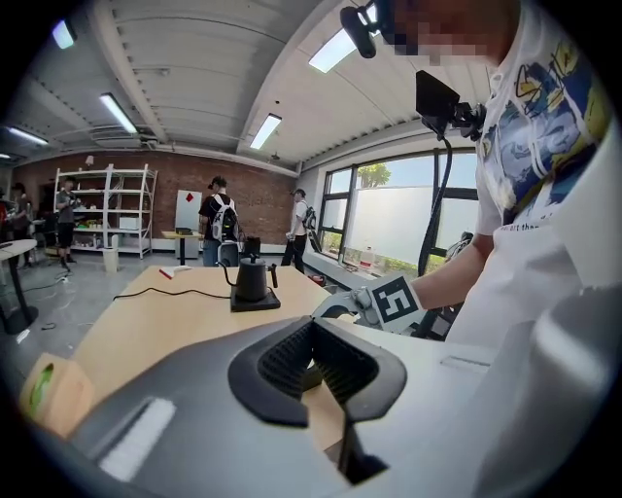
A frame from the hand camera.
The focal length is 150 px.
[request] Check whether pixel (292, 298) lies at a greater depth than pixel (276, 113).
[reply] Nope.
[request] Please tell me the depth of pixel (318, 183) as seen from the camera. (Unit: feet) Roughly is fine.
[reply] 12
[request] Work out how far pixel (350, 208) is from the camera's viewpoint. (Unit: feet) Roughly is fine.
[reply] 10
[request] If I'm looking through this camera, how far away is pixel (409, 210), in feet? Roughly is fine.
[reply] 7
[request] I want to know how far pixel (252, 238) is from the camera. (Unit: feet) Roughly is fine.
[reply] 12
